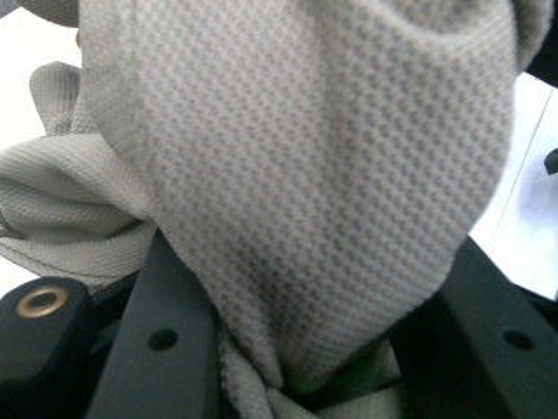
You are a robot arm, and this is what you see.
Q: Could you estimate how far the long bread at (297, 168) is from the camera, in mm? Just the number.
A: Not in view.
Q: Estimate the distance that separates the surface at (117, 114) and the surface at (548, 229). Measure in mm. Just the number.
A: 388
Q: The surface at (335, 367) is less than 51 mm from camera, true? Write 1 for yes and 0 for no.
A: 0
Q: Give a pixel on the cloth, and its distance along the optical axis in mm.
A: (288, 175), 58 mm
